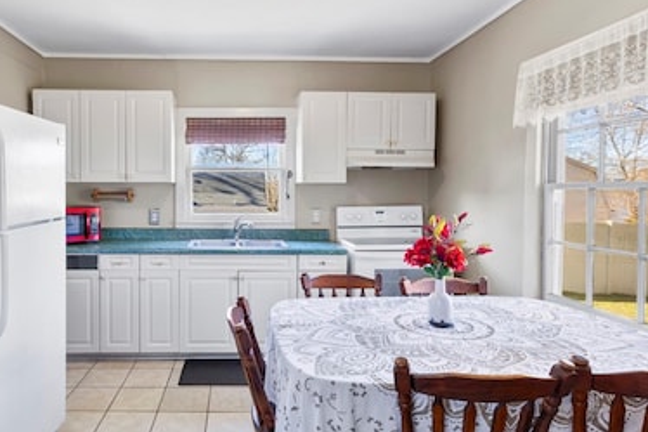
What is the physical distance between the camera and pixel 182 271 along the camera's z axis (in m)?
3.33

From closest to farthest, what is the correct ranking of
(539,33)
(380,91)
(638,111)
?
1. (638,111)
2. (539,33)
3. (380,91)

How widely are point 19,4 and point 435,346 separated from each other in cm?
300

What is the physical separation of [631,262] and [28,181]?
276cm

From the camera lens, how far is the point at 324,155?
153 inches

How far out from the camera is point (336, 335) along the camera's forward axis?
6.05ft

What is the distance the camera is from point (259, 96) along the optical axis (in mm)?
3959

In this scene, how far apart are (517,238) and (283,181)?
1852mm

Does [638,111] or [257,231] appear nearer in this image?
[638,111]

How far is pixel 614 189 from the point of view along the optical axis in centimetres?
250

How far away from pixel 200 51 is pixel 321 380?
3.09 m

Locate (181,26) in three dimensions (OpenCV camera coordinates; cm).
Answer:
(-103, -135, 308)

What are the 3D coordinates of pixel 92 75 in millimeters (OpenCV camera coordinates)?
(-2019, -1222, 3622)

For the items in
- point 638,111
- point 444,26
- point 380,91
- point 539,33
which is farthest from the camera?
point 380,91

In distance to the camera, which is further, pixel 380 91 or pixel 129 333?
pixel 380 91

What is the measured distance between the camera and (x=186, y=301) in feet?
11.0

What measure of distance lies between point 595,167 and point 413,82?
1.97m

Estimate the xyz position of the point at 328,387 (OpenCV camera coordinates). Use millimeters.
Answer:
(-4, 496, 1387)

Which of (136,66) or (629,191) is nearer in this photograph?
(629,191)

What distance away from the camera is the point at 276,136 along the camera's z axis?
12.9ft

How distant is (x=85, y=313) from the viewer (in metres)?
3.20

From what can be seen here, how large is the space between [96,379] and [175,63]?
261 centimetres

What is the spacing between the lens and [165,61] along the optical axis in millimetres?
3746
